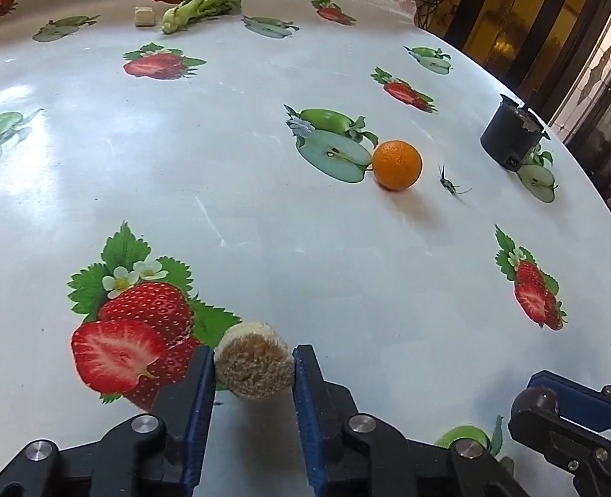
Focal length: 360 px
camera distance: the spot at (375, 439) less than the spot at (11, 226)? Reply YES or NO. YES.
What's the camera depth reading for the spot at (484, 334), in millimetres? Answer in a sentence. Relative to the camera, the spot at (484, 334) sits at a depth of 195mm.
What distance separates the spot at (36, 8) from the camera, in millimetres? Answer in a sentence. The distance from the camera to the spot at (36, 8) is 315mm.
